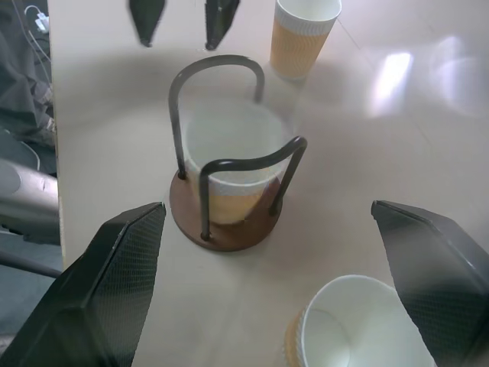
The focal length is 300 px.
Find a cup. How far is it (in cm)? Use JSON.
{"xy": [302, 22], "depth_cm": 30.2}
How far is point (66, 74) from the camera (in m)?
0.34
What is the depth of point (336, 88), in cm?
37.8
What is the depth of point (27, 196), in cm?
40.1
